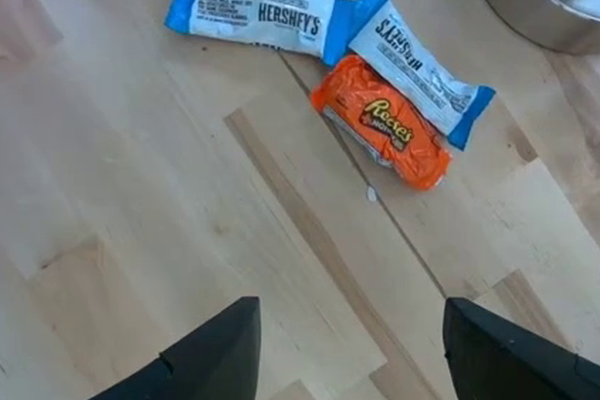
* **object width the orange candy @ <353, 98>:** 3 cm
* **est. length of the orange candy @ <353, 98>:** 8 cm
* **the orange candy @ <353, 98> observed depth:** 23 cm
